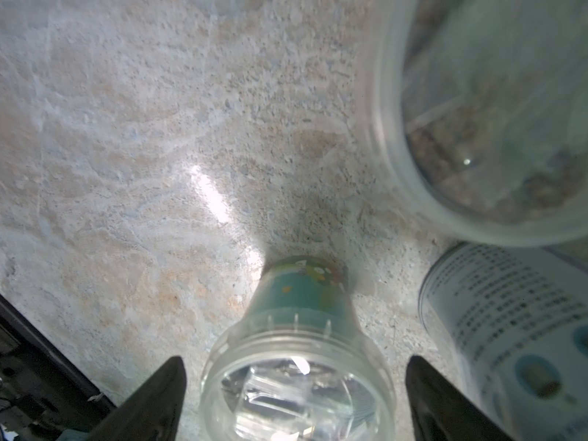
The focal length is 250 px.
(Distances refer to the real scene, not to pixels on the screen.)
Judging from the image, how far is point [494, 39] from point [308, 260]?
It's about 11.5 cm.
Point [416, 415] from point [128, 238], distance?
Estimated: 15.8 cm.
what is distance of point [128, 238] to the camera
14.1 cm, roughly.
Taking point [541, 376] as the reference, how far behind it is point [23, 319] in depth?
It's 10.5 cm farther away.
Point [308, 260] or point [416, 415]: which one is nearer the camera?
Point [416, 415] is closest.
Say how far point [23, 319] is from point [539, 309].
Looks like 28.5 cm.
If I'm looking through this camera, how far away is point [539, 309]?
I'd estimate 7.7 cm.
